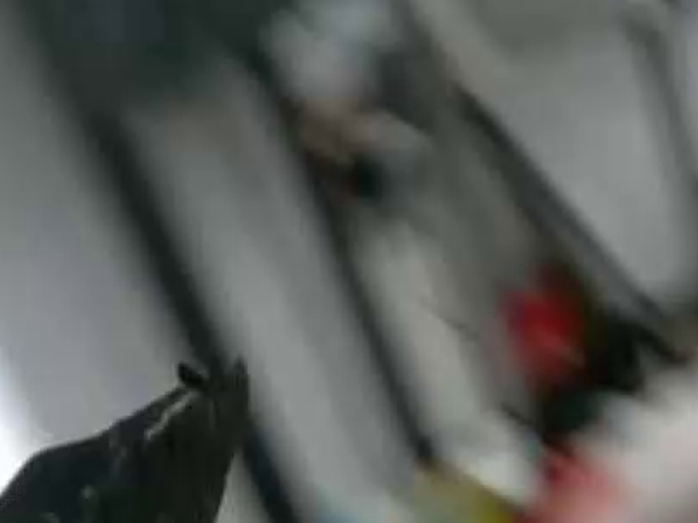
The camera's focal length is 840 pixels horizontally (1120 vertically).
1. Camera distance of the spot at (582, 101)?
2.80 m
2. Of the two, the spot at (594, 179) and the spot at (14, 153), which is closest to the camera?
the spot at (14, 153)
3. I want to know how far the spot at (64, 362) is from the camera.
0.77 m
4. I'm trying to figure out if the spot at (155, 376) or the spot at (671, 288) is closer to the camera. Which?
the spot at (155, 376)
5. Compute the norm of the vector from the spot at (155, 376) to the spot at (671, 288).
2.43 m
